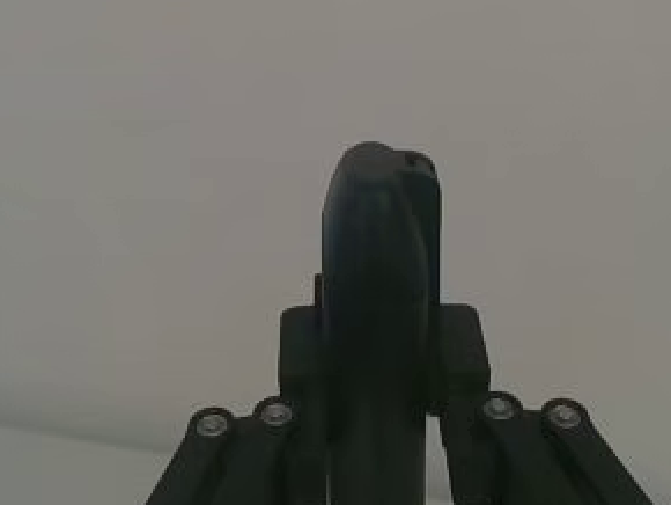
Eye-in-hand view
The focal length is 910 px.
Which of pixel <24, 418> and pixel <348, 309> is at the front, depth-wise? Pixel <348, 309> is nearer.
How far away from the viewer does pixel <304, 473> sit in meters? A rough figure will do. Close to 0.15 meters.
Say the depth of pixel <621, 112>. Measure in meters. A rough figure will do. Looks like 0.45 meters.
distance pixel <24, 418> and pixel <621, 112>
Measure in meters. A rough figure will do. About 0.45 meters, straight-line.
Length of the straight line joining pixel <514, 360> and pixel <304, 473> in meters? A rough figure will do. ~0.38 meters
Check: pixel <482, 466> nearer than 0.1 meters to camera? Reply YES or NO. NO
